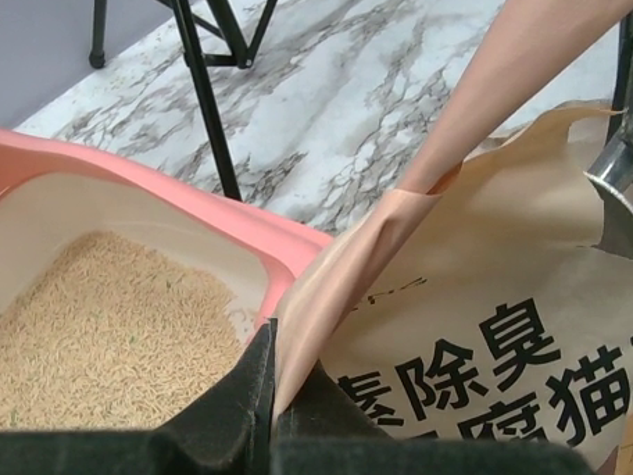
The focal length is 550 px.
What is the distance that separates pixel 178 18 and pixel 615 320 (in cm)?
36.3

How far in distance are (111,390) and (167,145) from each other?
267 millimetres

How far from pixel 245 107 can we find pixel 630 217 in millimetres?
445

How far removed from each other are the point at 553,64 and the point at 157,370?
372 millimetres

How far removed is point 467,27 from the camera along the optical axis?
544mm

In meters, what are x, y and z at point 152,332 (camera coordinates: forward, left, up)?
(0.423, 0.130, -0.075)

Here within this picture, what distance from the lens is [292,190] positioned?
48.3 cm

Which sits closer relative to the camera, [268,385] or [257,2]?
[268,385]

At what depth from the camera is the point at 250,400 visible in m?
0.09

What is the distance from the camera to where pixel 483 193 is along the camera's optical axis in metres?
0.13

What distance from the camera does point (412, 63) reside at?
0.54 m

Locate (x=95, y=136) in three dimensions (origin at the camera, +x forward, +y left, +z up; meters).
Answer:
(0.605, 0.246, 0.111)

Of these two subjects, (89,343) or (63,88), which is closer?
(89,343)

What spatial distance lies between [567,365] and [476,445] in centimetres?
14.6

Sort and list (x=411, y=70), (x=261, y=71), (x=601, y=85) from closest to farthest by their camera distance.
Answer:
(x=601, y=85) < (x=411, y=70) < (x=261, y=71)

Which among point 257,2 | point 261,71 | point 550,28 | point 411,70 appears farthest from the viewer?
point 257,2

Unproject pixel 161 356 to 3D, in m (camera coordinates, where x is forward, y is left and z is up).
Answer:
(0.406, 0.118, -0.090)

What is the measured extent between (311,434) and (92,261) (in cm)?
45.4

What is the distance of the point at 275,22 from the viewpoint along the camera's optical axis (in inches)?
24.88

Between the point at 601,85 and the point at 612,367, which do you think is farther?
the point at 601,85

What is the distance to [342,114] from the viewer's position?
52.1 cm

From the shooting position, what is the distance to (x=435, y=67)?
525 mm

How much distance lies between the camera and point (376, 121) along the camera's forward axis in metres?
0.51
